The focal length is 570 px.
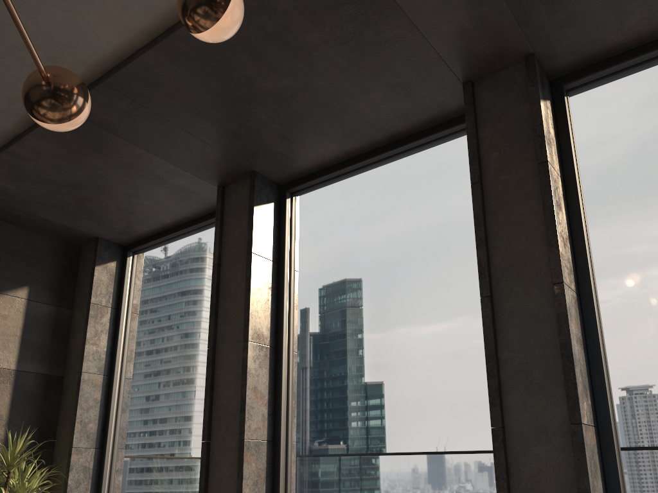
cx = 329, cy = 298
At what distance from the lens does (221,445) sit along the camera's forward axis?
354cm

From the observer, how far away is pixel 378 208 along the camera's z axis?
3.56m

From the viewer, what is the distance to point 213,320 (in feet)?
12.5

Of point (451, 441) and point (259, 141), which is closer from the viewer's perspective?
point (451, 441)

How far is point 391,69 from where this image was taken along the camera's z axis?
2.93 m

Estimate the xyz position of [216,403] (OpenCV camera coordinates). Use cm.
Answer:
(-73, 68, 365)

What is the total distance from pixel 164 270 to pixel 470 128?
9.51 feet

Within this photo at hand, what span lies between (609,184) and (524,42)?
0.80m

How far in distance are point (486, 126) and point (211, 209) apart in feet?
7.73

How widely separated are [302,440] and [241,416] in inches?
15.9

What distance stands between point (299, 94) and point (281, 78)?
153mm

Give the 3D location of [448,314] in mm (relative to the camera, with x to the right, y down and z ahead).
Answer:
(650, 90, 3095)

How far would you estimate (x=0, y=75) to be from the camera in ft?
9.98

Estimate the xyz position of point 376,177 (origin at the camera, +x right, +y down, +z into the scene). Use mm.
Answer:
(306, -774, 3629)

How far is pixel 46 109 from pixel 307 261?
2.29 metres

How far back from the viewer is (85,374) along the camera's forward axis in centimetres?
469

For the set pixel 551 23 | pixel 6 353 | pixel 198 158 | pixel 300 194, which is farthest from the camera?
pixel 6 353

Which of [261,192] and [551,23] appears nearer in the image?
[551,23]

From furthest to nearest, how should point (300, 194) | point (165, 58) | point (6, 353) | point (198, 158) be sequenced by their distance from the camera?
point (6, 353), point (300, 194), point (198, 158), point (165, 58)

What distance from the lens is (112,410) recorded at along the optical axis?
4755 millimetres

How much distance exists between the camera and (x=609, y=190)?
2729 mm

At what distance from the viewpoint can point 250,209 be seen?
3.85 metres

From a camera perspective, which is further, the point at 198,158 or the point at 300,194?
the point at 300,194
